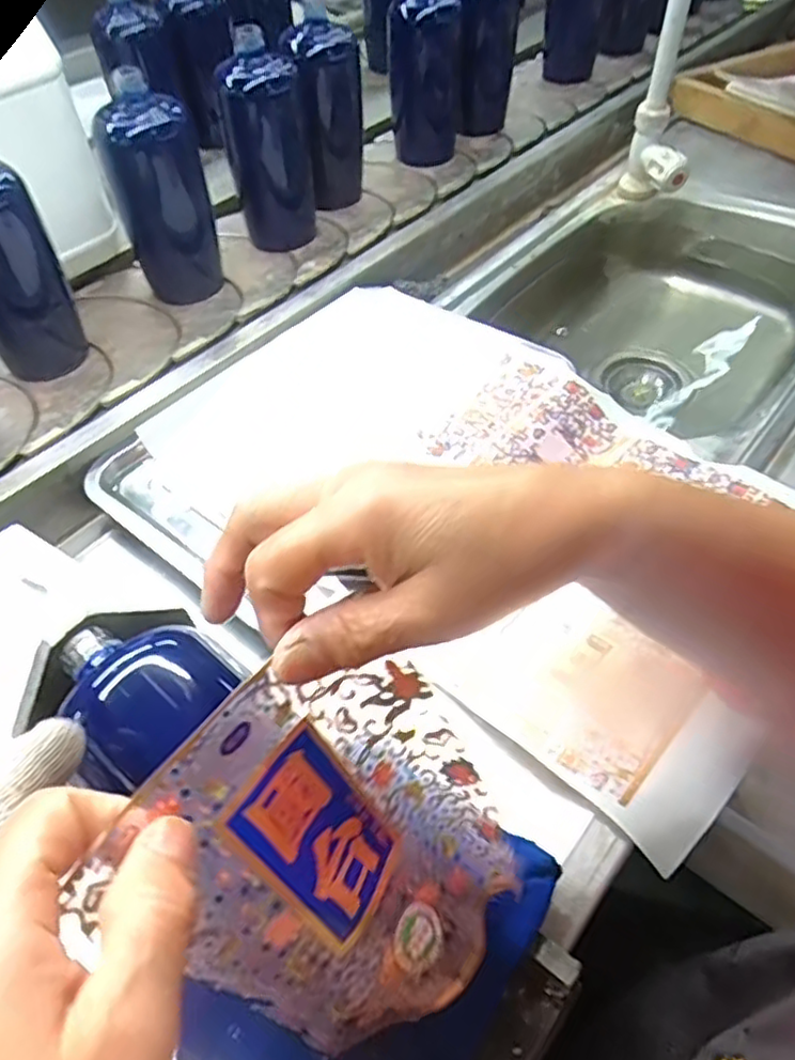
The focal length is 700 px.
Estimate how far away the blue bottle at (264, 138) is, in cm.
70.3
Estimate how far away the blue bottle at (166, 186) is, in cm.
64.3
